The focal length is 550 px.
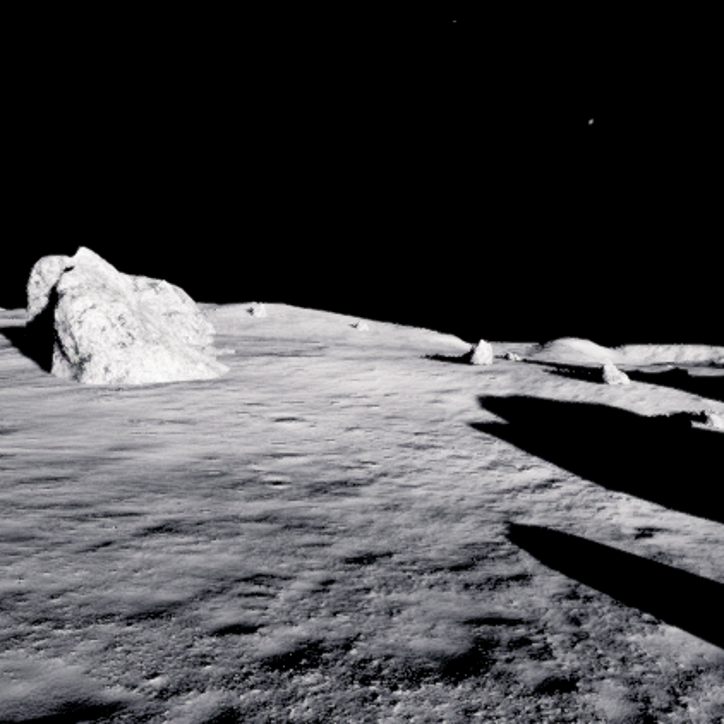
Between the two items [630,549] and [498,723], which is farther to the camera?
[630,549]

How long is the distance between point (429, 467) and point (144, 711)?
15270 mm

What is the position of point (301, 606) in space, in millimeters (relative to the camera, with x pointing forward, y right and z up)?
(7894, -905, -3686)

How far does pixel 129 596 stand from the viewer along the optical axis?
770 centimetres

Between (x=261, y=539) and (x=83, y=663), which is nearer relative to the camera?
(x=83, y=663)

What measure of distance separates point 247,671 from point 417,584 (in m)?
4.14

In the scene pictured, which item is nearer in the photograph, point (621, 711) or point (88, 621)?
point (621, 711)

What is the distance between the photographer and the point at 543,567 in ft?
36.1

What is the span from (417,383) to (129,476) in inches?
851

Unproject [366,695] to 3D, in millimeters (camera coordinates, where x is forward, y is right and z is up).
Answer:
(5580, 46, -3648)

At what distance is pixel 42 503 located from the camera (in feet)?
39.1

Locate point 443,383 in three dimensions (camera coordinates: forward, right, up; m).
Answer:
(34.37, 5.20, -1.53)

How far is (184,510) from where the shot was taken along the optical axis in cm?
1245

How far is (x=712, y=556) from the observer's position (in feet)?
41.9

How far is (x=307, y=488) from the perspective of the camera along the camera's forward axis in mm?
15368

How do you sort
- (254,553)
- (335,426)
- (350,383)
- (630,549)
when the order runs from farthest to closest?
(350,383) → (335,426) → (630,549) → (254,553)

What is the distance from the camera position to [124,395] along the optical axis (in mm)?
27321

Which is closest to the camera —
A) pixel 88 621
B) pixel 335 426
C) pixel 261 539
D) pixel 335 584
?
pixel 88 621

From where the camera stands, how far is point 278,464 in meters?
17.9

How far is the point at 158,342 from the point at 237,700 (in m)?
31.0

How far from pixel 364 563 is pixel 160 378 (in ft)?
78.2

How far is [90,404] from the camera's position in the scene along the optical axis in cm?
2507

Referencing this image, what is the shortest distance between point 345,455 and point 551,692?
46.5ft
